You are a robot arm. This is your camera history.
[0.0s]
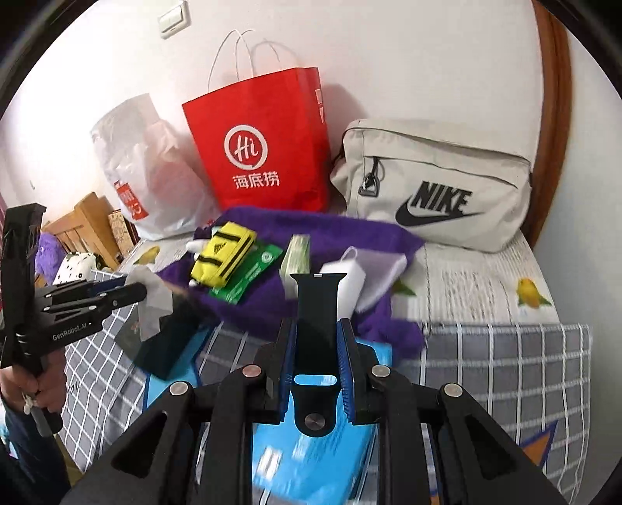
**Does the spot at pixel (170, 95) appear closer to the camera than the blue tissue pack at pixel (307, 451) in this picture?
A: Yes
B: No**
B

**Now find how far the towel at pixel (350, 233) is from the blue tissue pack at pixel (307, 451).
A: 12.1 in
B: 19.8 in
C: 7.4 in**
A

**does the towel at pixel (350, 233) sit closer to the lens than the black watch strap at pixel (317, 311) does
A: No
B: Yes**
A

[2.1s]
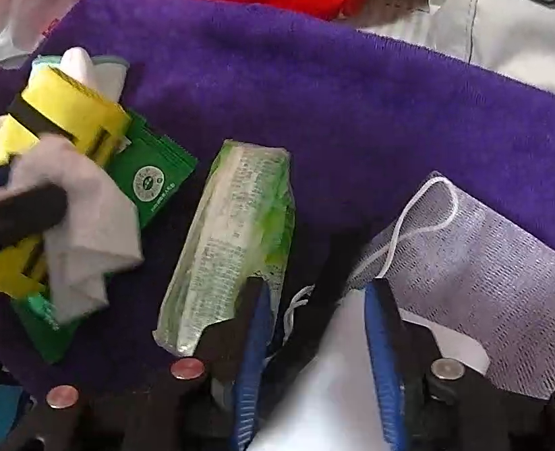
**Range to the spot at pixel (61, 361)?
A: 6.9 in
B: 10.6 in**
A

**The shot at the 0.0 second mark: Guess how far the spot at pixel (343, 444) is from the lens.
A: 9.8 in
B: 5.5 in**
B

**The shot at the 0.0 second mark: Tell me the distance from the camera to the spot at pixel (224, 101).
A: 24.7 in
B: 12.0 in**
B

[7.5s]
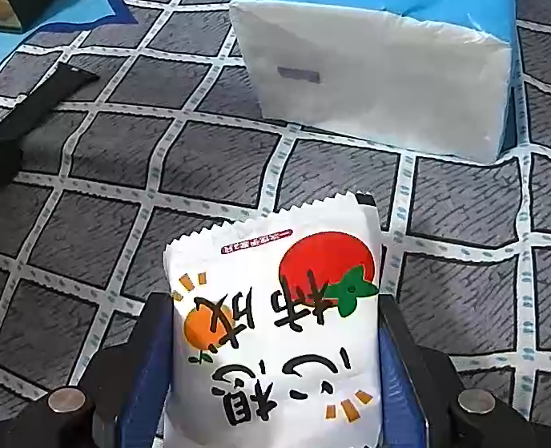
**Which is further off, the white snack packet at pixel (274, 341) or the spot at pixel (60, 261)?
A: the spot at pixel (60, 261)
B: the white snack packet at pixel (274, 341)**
A

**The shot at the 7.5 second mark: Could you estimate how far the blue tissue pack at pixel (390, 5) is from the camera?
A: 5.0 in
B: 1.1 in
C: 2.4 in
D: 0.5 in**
A

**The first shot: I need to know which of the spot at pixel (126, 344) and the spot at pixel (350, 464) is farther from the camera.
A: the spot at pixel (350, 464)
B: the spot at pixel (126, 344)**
B

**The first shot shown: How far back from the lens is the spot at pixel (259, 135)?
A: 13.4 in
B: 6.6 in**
A

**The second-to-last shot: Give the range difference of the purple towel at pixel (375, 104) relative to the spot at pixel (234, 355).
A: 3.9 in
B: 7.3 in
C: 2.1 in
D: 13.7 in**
A

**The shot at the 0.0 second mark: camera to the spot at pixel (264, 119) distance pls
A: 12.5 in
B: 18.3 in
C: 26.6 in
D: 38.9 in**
A

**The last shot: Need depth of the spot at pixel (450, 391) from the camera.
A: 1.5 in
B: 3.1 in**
B

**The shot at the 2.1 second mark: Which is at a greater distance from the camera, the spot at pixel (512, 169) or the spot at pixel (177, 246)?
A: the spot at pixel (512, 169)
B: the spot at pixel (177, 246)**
B

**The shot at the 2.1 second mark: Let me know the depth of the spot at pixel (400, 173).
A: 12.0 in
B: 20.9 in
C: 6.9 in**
C

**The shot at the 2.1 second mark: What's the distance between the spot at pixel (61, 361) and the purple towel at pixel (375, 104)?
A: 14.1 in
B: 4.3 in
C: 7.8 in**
C

